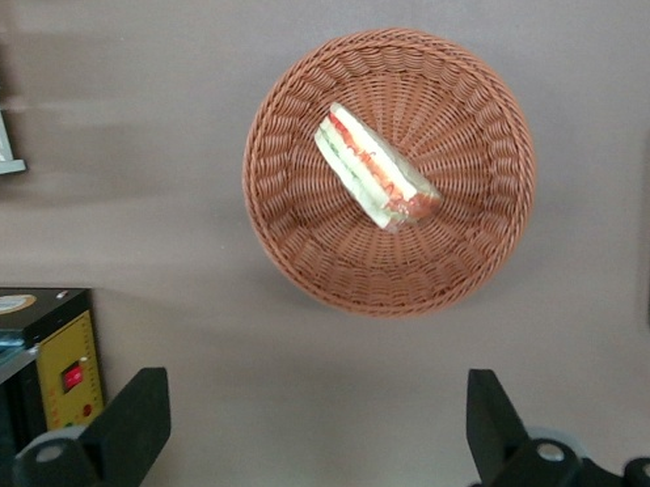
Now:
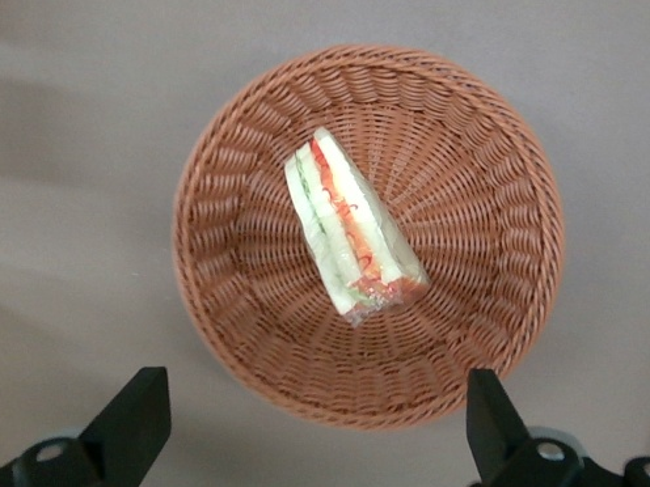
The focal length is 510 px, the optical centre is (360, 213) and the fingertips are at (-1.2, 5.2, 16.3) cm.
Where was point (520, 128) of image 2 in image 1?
[480, 66]
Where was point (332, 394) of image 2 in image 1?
[390, 296]
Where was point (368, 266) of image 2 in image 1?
[393, 191]
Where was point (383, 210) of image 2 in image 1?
[394, 151]
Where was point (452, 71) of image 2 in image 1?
[420, 36]
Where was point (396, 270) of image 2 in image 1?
[413, 189]
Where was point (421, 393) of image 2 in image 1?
[455, 278]
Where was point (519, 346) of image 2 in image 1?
[517, 226]
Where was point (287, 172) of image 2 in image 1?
[317, 141]
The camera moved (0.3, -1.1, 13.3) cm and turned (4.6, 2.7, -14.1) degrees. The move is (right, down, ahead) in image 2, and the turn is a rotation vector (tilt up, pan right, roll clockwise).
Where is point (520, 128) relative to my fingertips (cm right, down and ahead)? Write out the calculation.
In image 1: (480, 66)
Lens distortion: small
Corrected for the turn = (480, 66) rotated by (-4.6, -2.7, 14.1) degrees = (480, 140)
Disparity in x = 480 - 520 = -40 px
Pixels from centre = 480 - 360 = 120 px
Depth = (focal length * move right - pixels from centre * move ahead) / disparity = (510 * 0.3 - 120 * 13.3) / (-40) = (153 - 1596) / (-40) = -1443 / (-40) = 36.1 cm
Right of the camera = (x - centre x) * depth / focal length = (520 - 360) * 36.1 / 510 = 11.3 cm
Down from the camera = (y - centre y) * depth / focal length = (128 - 213) * 36.1 / 510 = -6.0 cm
Offset = (right, down, depth) - fingertips = (11.3, -6.0, 36.1) - (-1.2, 5.2, 16.3) = (12.5, -11.2, 19.8) cm
Between the fingers? no
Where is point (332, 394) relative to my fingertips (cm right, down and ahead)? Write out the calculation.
In image 1: (390, 296)
Lens distortion: small
Corrected for the turn = (390, 296) rotated by (-4.6, -2.7, 14.1) degrees = (340, 340)
Disparity in y = 340 - 394 = -54 px
Pixels from centre = 340 - 213 = 127 px
Depth = (focal length * move down - pixels from centre * move ahead) / disparity = (510 * (-1.1) - 127 * 13.3) / (-54) = (-561 - 1689.1) / (-54) = -2250.1 / (-54) = 41.7 cm
Right of the camera = (x - centre x) * depth / focal length = (332 - 360) * 41.7 / 510 = -2.3 cm
Down from the camera = (y - centre y) * depth / focal length = (394 - 213) * 41.7 / 510 = 14.8 cm
Offset = (right, down, depth) - fingertips = (-2.3, 14.8, 41.7) - (-1.2, 5.2, 16.3) = (-1.1, 9.6, 25.4) cm
Between the fingers? no
